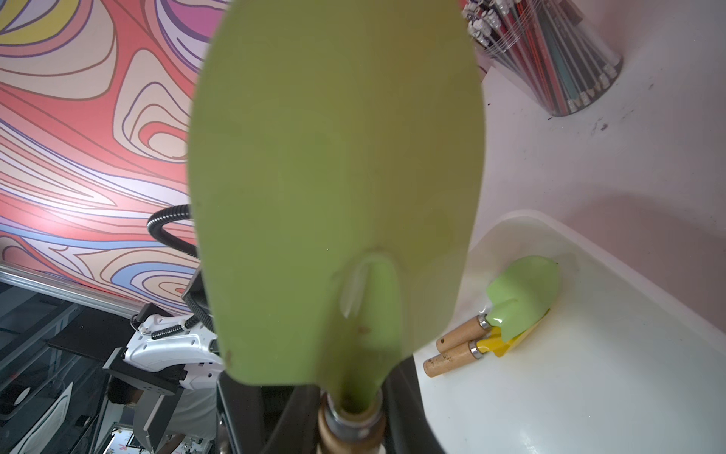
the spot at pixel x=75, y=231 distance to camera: 0.608 meters.
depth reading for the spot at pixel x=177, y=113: 0.553 meters.
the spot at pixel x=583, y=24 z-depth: 0.289 meters.
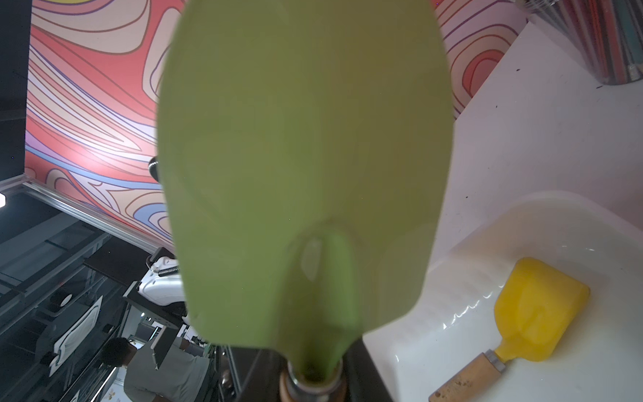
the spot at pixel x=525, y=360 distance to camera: 0.256 meters.
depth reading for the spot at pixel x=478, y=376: 0.269 meters.
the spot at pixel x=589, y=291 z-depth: 0.232 meters.
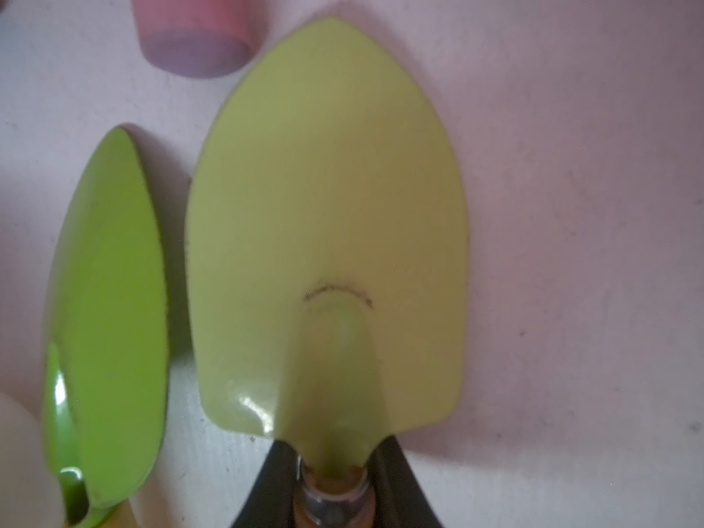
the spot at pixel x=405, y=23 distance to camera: 0.076 meters.
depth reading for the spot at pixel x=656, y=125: 0.075 meters.
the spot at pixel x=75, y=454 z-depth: 0.082 meters.
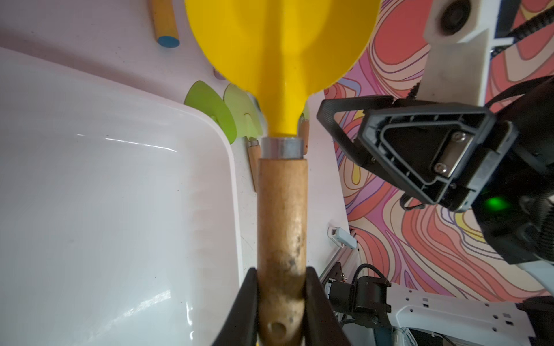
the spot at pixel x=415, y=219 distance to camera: 0.599 meters.
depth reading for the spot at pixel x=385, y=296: 0.397 meters.
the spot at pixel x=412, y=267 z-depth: 0.622 meters.
